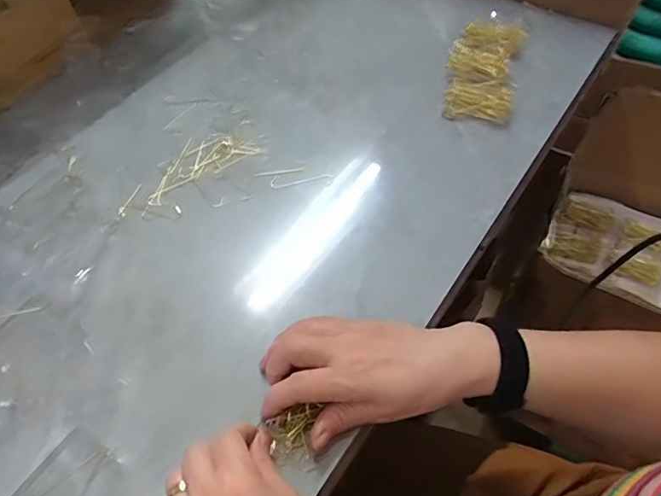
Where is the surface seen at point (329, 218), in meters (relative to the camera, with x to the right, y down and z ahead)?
(-0.001, -0.028, 0.478)

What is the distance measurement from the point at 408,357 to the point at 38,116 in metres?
0.519

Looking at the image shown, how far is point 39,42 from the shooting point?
64.8 centimetres

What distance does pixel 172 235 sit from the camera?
1.566ft

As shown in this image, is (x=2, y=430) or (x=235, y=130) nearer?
(x=2, y=430)

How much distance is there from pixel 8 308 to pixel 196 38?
44.7 cm

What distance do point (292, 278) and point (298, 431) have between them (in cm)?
13.8

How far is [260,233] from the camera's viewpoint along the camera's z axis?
477 mm

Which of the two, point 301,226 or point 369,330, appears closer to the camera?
point 369,330

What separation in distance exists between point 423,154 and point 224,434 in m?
0.349

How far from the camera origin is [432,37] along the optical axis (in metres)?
0.676

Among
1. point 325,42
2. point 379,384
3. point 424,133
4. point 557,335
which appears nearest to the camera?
point 379,384

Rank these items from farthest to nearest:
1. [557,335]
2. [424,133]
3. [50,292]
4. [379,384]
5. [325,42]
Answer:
[325,42] > [424,133] > [50,292] > [557,335] > [379,384]

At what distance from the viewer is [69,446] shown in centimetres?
35.8

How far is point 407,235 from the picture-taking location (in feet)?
1.529

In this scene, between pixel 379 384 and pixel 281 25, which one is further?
pixel 281 25

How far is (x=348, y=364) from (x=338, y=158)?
0.833ft

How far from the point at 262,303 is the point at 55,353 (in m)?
0.173

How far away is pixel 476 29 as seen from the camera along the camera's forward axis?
638 millimetres

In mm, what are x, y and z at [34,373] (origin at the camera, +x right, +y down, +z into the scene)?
(-237, 101, 391)

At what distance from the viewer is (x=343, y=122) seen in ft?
1.848

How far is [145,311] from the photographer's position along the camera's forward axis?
431mm

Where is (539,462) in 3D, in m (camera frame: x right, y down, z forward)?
(0.220, 0.226, 0.522)
